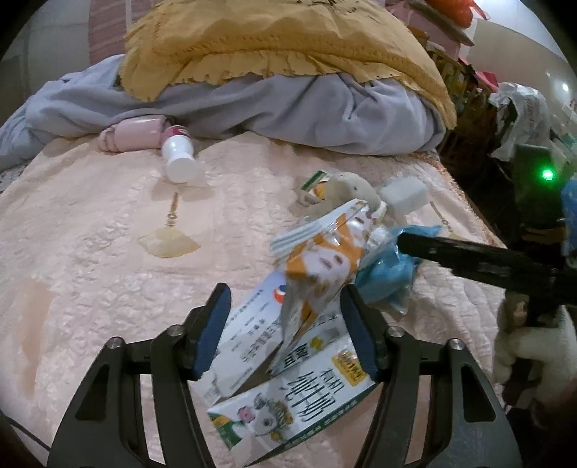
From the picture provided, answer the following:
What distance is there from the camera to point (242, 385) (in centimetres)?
12.7

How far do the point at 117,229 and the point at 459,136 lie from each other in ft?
4.848

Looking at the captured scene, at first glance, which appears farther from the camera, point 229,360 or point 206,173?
point 206,173

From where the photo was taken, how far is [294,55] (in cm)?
26.9

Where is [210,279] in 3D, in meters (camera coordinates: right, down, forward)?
(-0.072, 0.042, 0.203)

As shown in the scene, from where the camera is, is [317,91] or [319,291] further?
[317,91]

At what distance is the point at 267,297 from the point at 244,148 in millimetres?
236

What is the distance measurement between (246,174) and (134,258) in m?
0.183

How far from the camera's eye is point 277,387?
115 millimetres

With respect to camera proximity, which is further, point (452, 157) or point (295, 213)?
point (452, 157)

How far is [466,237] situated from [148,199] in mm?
465

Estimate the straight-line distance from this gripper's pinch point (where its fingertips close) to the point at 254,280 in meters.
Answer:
0.083

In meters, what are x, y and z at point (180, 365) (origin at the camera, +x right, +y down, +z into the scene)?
(-0.036, 0.044, 0.060)

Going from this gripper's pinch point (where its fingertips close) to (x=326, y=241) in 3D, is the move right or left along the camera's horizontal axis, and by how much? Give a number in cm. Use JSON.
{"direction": "right", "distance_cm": 1.9}

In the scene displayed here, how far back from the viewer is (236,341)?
0.488 feet

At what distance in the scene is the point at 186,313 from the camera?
0.176 metres

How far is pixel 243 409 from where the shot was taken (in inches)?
4.02

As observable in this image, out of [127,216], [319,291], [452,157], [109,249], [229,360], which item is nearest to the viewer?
[319,291]

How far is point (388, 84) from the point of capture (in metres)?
0.254

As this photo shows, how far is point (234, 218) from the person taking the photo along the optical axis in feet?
0.839

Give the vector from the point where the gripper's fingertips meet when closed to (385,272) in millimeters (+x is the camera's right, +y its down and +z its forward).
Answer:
(81, -5, 35)

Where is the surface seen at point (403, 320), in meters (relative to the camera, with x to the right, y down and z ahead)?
(0.117, 0.085, 0.186)

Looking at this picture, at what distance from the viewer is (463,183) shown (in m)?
1.123

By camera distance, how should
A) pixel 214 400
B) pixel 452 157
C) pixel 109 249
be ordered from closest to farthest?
pixel 214 400 < pixel 109 249 < pixel 452 157

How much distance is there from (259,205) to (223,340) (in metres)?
0.169

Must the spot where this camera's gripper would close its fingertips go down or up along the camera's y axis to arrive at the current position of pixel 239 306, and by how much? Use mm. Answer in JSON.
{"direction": "down", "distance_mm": 22}

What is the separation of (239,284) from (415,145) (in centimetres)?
36.7
